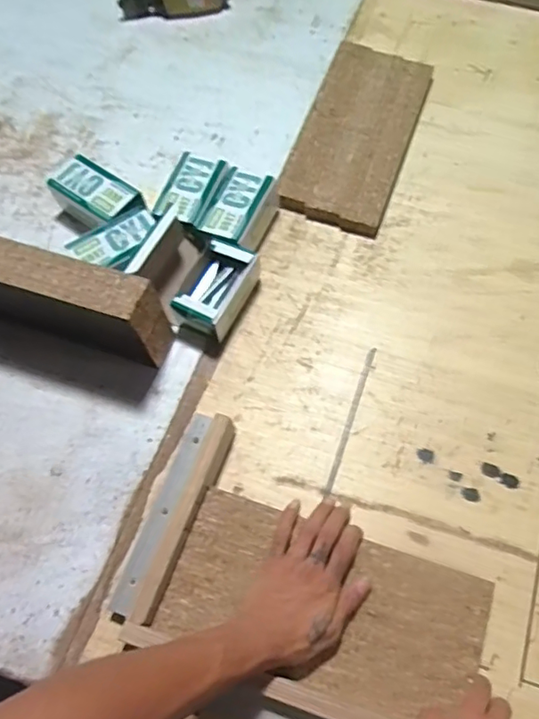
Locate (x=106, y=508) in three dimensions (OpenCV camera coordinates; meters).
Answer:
(-0.176, 0.163, 0.610)

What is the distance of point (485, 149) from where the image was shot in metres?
0.789

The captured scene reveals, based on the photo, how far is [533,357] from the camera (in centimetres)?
64.6

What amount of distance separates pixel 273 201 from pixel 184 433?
33.4 centimetres

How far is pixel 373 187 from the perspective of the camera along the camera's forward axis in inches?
29.58

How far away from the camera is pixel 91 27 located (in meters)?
0.927

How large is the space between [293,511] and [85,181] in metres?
0.489

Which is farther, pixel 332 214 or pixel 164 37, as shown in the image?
pixel 164 37

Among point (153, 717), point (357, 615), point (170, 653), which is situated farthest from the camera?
point (357, 615)

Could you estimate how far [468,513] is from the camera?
0.573 meters

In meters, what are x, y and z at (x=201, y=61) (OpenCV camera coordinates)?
(-0.100, -0.451, 0.898)

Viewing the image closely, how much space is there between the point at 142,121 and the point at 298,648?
2.425 feet

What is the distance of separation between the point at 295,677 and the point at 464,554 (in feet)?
0.698

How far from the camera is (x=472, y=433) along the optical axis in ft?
2.007

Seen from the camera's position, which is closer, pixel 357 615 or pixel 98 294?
pixel 357 615

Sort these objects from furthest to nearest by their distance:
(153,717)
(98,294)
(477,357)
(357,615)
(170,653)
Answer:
(477,357)
(98,294)
(357,615)
(170,653)
(153,717)

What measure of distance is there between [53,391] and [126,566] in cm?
22.7

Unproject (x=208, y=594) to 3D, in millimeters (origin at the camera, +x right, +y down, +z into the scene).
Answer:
(-60, 236, 545)

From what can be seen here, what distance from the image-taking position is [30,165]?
0.829 m

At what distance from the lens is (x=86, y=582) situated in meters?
0.582

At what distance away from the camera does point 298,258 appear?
0.736m

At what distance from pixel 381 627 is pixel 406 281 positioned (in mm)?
414

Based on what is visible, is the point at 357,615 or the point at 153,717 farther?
the point at 357,615
